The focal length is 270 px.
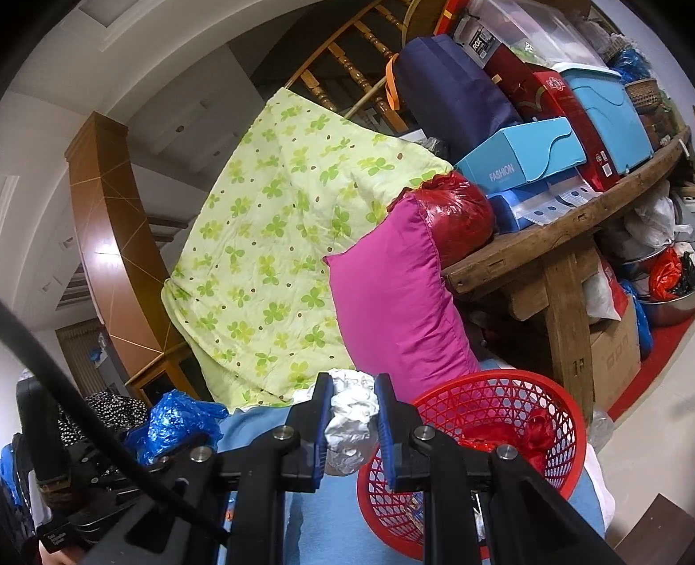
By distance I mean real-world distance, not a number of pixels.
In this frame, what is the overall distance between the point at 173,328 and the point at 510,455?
156.1 centimetres

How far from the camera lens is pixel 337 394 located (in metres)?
0.11

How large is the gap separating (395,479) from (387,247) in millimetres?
333

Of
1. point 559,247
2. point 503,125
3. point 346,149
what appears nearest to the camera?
point 559,247

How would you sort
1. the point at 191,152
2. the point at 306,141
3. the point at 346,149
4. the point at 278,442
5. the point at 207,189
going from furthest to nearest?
the point at 207,189 > the point at 191,152 > the point at 306,141 > the point at 346,149 > the point at 278,442

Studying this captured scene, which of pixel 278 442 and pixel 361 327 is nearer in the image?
pixel 278 442

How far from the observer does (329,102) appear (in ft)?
4.13

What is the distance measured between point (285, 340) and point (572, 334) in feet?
3.53

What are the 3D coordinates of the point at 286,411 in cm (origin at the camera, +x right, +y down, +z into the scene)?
(-22.4, 45.7, 88.4)

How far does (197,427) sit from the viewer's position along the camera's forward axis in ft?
0.56

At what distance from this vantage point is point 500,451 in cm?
6.3

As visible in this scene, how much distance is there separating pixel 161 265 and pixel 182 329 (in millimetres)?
476

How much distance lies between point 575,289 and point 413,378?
0.39 metres

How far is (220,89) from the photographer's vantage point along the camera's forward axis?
208.8cm

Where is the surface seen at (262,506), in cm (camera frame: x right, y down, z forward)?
(-2.1, 5.4, 4.7)

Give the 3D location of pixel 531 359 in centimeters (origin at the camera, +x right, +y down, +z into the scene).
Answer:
(61.5, 24.2, 73.5)

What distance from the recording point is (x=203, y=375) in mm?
1248

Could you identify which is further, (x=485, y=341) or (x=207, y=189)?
(x=207, y=189)

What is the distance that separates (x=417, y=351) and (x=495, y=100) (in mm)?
612

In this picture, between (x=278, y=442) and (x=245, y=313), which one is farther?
(x=245, y=313)

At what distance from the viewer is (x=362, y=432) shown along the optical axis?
10.0 cm

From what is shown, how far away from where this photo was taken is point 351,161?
78.8 centimetres

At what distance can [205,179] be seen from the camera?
335.7 cm
